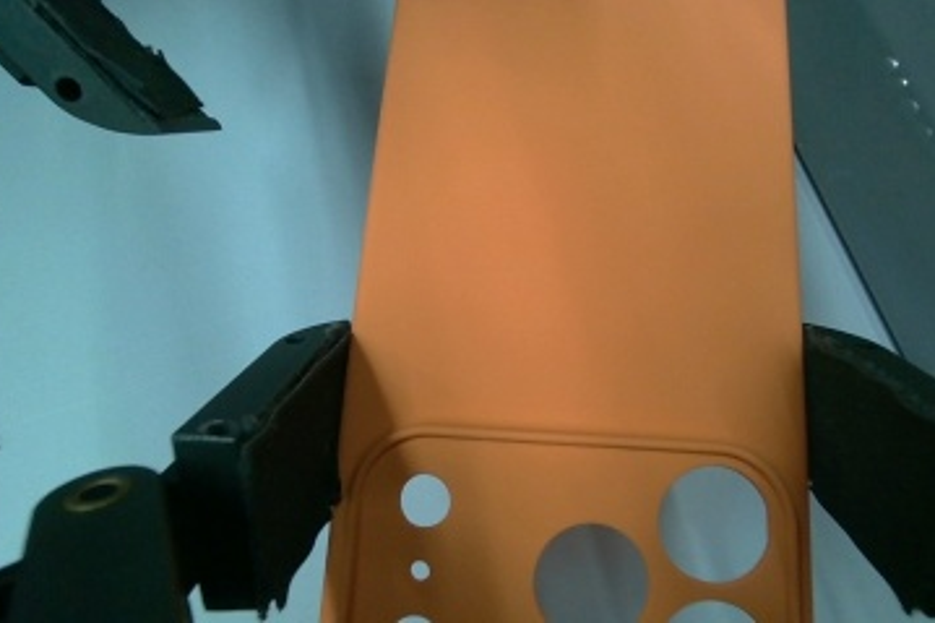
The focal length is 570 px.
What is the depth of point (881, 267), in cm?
15.2
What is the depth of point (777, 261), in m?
0.083
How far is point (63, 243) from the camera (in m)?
0.168
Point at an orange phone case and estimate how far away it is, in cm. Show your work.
Pixel: (576, 363)
Edges: (358, 310), (798, 310)
Size in the image = 798 - 358 = 440 px
Actual size: about 6.4 cm
Distance from the camera = focal length * actual size / size in the image = 570 * 6.4 / 440 = 8.3 cm
